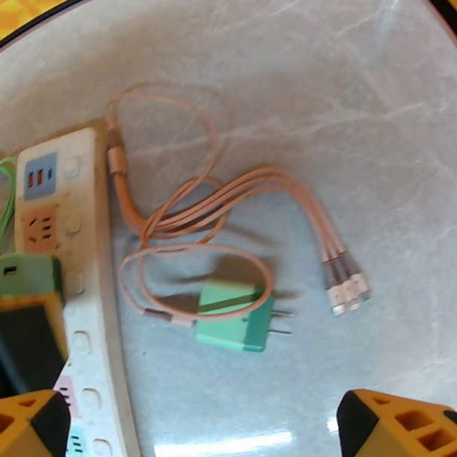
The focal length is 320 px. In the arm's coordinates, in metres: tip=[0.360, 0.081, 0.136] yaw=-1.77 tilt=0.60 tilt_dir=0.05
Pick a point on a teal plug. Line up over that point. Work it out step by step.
Teal plug: at (242, 334)
Going straight down, the gripper lands at: (235, 341)
Gap right in the image ≈ 0.003 m
Gap up in the image ≈ 0.005 m
Image right, in the arm's axes = (cos(yaw), sin(yaw)) = (cos(-1.77), sin(-1.77)) = (-0.198, -0.980)
Image up, in the arm's axes = (-sin(yaw), cos(yaw)) = (0.980, -0.198)
Move = gap right × image right + gap up × image up = 0.003 × (-0.198, -0.980) + 0.005 × (0.980, -0.198) = (0.004, -0.004) m
Goal = tip + move = (0.360, 0.081) + (0.004, -0.004) = (0.364, 0.077) m
Length of the move = √(0.004² + (-0.004)²) = 0.006 m
Lined up before moving (within 0.02 m)? 0.006 < 0.02, so yes
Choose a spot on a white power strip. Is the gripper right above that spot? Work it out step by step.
White power strip: at (63, 192)
Going straight down, the gripper lands at: (235, 341)
Gap right in the image ≈ -0.122 m
Gap up in the image ≈ 0.101 m
Image right, in the arm's axes = (cos(yaw), sin(yaw)) = (cos(-1.77), sin(-1.77)) = (-0.198, -0.980)
Image up, in the arm's axes = (-sin(yaw), cos(yaw)) = (0.980, -0.198)
Move = gap right × image right + gap up × image up = -0.122 × (-0.198, -0.980) + 0.101 × (0.980, -0.198) = (0.123, 0.100) m
Goal = tip + move = (0.360, 0.081) + (0.123, 0.100) = (0.483, 0.181) m
Length of the move = √(0.123² + 0.100²) = 0.159 m
Lined up (within 0.02 m)? 0.159 ≥ 0.02, so no
